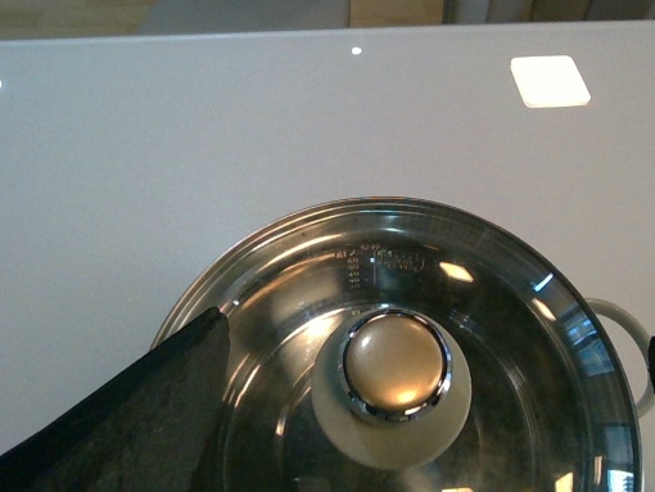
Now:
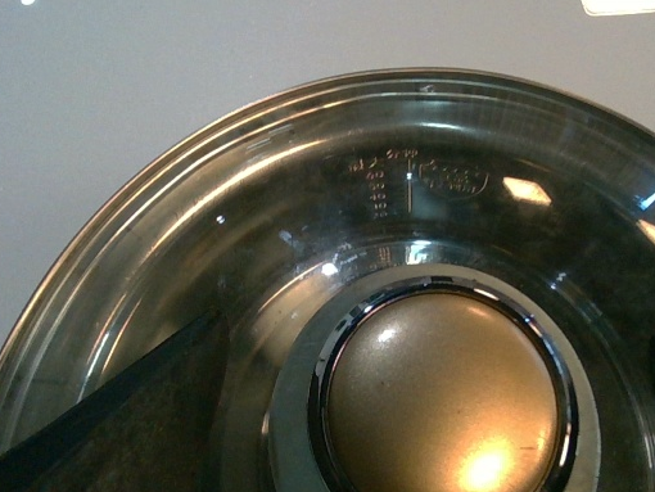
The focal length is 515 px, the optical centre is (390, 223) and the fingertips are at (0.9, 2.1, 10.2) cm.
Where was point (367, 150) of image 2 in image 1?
[349, 245]
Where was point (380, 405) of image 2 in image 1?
[368, 360]
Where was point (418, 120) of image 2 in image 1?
[380, 226]
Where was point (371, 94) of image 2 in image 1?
[351, 211]
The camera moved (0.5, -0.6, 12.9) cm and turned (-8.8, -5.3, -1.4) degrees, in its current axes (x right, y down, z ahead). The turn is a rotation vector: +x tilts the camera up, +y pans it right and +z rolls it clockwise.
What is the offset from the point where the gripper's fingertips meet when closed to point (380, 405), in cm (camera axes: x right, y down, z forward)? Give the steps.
Match in image 1: (368, 360)
Lens distortion: small
With the camera's turn undone = (368, 360) rotated by (8.8, 5.3, 1.4) degrees = (413, 278)
Parallax in y = 278 − 405 = -127 px
Pixels from centre = 278 − 223 = 55 px
Depth = (focal length × move down − pixels from centre × move ahead) / parallax = (515 × (-0.6) − 55 × 12.9) / (-127) = (-309 − 709.5) / (-127) = -1018.5 / (-127) = 8.0 cm
Right of the camera = (x − centre x) × depth / focal length = (380 − 390) × 8.0 / 515 = -0.2 cm
Down from the camera = (y − centre y) × depth / focal length = (405 − 223) × 8.0 / 515 = 2.8 cm
Offset = (right, down, depth) − fingertips = (-0.2, 2.8, 8.0) − (0.9, 2.1, 10.2) = (-1.1, 0.7, -2.2) cm
Between the fingers? yes
